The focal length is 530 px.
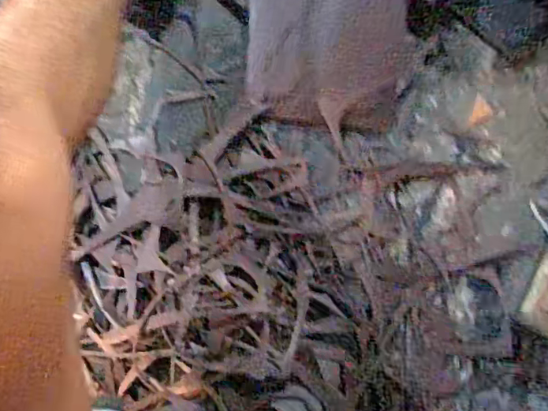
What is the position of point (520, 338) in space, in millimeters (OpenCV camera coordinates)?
(252, 137, 609)

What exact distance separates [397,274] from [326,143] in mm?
157

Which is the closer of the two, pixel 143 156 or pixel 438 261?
pixel 143 156

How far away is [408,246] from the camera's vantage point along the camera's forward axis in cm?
60.6

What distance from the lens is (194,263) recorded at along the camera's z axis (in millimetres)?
508

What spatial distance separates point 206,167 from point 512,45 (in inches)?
15.02

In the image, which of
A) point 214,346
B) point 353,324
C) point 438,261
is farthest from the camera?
point 438,261

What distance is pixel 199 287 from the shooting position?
500 mm

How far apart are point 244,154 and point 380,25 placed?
0.212m

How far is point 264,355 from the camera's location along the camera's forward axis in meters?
0.493

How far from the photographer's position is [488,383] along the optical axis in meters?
0.608

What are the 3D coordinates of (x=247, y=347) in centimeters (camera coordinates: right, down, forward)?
(-2.7, 13.0, 49.4)

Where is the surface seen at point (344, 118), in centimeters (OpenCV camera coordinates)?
(7.5, -9.6, 59.3)

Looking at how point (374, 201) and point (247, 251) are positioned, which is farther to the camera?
point (374, 201)

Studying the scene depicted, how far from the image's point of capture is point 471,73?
0.639 m

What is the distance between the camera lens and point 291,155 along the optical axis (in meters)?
0.572

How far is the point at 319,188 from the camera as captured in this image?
580 millimetres

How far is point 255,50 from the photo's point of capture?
0.561 m

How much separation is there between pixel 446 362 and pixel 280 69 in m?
0.356

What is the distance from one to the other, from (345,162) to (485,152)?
0.165 meters

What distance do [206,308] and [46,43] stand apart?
291 mm

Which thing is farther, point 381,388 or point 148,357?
point 381,388

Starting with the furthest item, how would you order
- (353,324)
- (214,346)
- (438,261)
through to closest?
(438,261), (353,324), (214,346)
